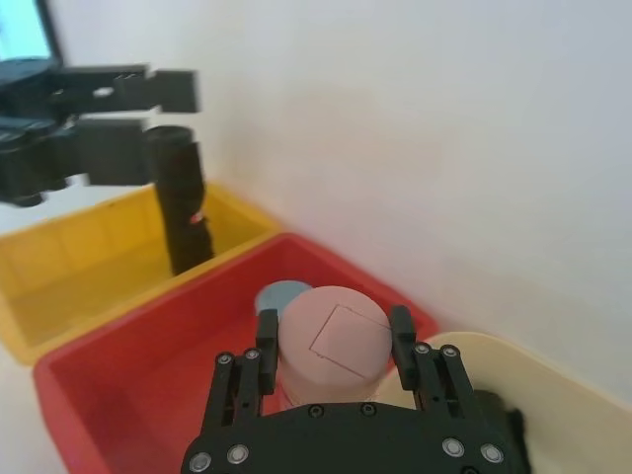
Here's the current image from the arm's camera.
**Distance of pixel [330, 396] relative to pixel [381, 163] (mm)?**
Approx. 187 mm

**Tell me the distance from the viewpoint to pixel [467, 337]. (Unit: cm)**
Approx. 28 cm

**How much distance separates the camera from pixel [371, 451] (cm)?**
Approx. 10 cm

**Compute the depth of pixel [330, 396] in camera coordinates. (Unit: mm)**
Approx. 150 mm

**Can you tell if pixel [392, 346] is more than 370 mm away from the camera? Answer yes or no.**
No

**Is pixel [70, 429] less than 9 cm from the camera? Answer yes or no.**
No

